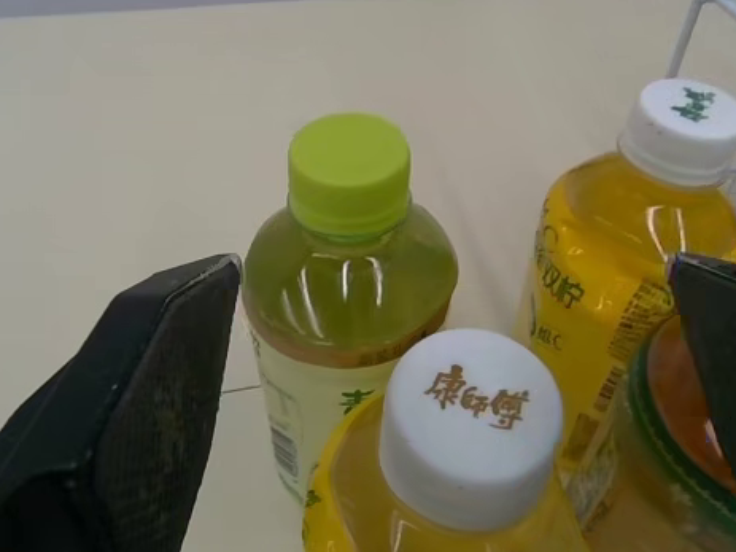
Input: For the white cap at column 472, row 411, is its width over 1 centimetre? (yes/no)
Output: yes
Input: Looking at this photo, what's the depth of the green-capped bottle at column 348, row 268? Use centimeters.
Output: 15.6 centimetres
